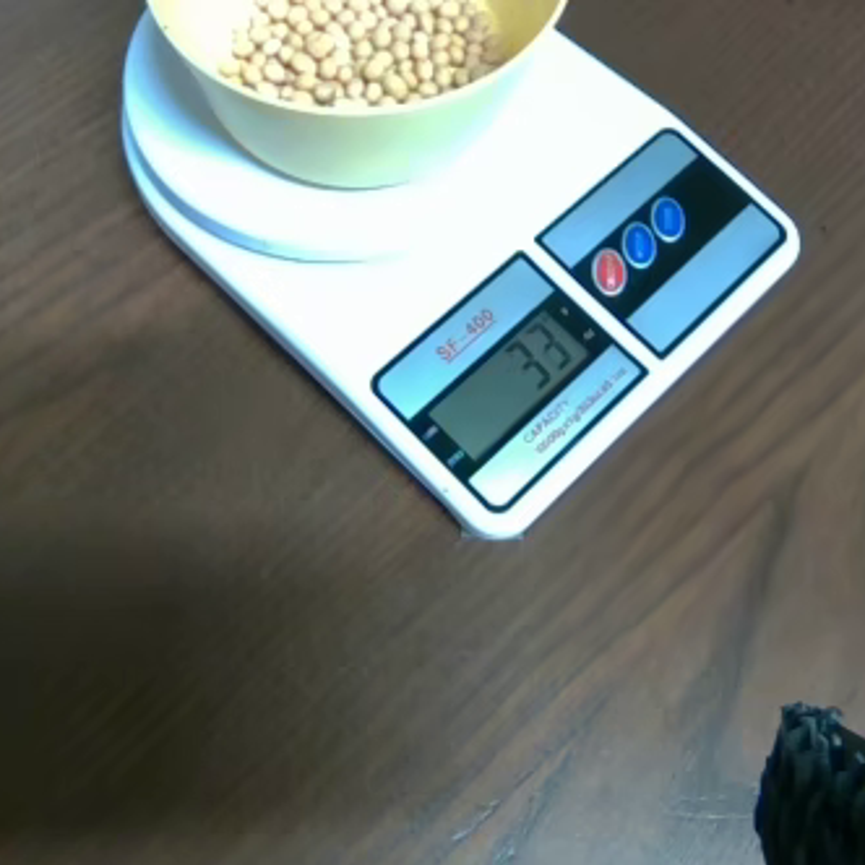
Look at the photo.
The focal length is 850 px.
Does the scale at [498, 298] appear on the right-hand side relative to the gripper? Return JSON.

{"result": true}

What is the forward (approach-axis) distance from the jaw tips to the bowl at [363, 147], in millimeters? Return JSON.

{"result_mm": 172}

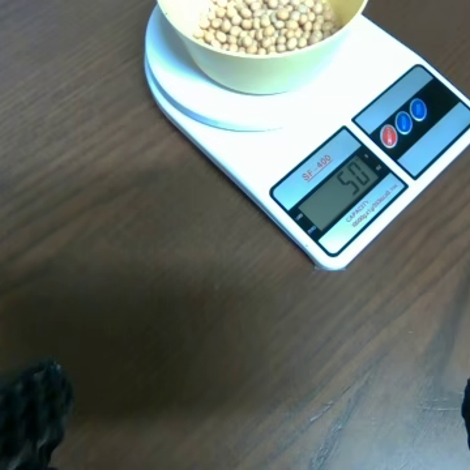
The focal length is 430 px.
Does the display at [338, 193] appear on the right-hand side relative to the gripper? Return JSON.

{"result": true}

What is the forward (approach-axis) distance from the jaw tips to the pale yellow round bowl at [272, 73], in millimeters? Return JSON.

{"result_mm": 168}

